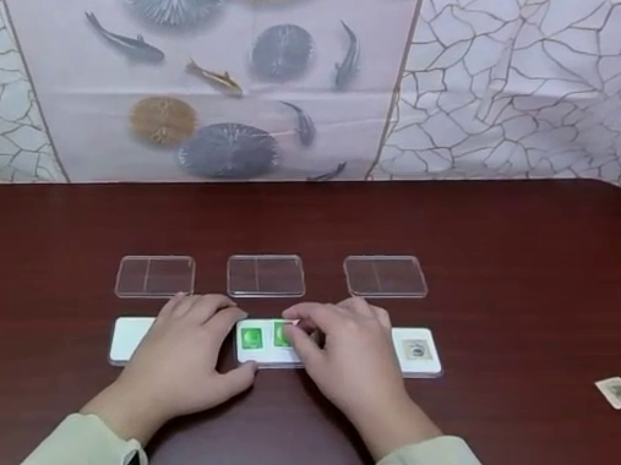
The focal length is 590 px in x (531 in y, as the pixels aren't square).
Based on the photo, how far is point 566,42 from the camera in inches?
24.28

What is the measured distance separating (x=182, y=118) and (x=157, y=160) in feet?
0.277

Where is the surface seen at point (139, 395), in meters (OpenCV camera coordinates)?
(-0.140, 0.147, 0.482)

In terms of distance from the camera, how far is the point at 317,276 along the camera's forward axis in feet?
2.199

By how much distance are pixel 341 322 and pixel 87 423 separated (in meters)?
0.225

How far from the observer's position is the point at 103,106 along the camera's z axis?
62.7cm

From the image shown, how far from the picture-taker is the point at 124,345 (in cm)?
57.0

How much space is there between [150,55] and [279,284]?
0.302 metres

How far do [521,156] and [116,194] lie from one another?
516mm

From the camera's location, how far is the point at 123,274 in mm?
638

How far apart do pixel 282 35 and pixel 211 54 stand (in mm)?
74

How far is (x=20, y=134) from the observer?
659mm

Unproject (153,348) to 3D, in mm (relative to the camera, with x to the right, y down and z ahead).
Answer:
(-140, 115, 526)

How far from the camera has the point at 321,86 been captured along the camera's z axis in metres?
0.623

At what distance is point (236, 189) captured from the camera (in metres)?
0.790

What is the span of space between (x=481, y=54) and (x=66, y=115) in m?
0.452

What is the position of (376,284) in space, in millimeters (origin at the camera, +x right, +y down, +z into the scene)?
(68, 61, 655)

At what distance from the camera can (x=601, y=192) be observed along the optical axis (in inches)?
32.96
